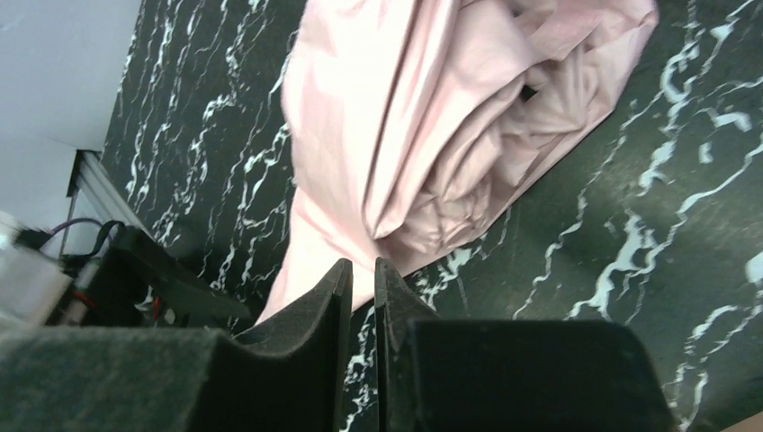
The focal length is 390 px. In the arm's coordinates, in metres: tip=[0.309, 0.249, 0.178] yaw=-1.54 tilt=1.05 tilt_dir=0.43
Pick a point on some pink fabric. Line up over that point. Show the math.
Pink fabric: pixel (422, 148)
Spot straight below the gripper: (496, 252)
Gap right in the image ≈ -0.004 m
Gap up in the image ≈ 0.058 m
Image right, in the arm's axes = (cos(yaw), sin(yaw)) = (cos(-1.54), sin(-1.54)) = (0.031, -1.000)
Image up, in the arm's axes = (-sin(yaw), cos(yaw)) = (1.000, 0.031)
Move = gap right × image right + gap up × image up = -0.004 × (0.031, -1.000) + 0.058 × (1.000, 0.031) = (0.058, 0.006) m
Target = tip + move = (0.309, 0.249) + (0.058, 0.006) = (0.367, 0.255) m
Length of the move = √(0.058² + 0.006²) = 0.058 m
Lined up before moving (within 0.02 m)? 0.058 ≥ 0.02, so no
